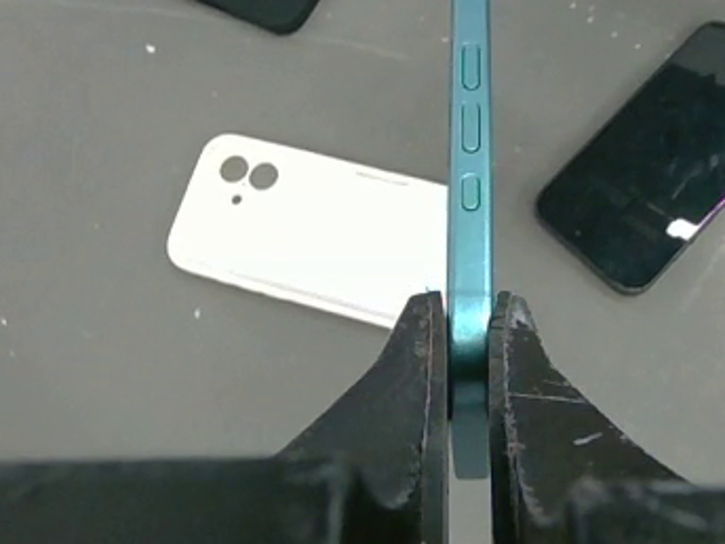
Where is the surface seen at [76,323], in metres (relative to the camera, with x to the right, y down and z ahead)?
(-0.147, 0.026, 0.452)

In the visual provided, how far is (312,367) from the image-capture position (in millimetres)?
418

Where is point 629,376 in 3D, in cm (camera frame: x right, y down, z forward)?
(12.6, 5.0, 38.2)

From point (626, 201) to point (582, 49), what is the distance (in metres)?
0.091

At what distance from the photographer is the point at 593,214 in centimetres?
39.4

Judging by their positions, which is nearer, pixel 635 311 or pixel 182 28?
pixel 635 311

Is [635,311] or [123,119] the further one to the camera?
[123,119]

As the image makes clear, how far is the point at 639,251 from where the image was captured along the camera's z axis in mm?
385

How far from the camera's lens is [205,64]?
0.473 metres

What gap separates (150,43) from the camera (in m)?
0.485

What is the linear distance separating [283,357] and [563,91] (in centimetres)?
19.9

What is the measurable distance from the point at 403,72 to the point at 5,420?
10.75 inches

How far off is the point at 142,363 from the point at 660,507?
426 millimetres

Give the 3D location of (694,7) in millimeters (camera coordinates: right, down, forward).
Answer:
(178, -142, 416)

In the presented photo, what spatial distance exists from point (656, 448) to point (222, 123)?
0.926 feet

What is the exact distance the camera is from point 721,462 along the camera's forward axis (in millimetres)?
364

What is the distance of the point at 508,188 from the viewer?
1.367 ft

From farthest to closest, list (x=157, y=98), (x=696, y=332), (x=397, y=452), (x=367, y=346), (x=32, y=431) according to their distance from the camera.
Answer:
(x=157, y=98) → (x=32, y=431) → (x=367, y=346) → (x=696, y=332) → (x=397, y=452)

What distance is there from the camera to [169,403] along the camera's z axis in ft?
1.413

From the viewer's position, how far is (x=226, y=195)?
44.9 cm

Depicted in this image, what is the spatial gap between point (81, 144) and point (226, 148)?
0.284 feet

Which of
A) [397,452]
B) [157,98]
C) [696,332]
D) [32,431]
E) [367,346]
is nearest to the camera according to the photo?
[397,452]
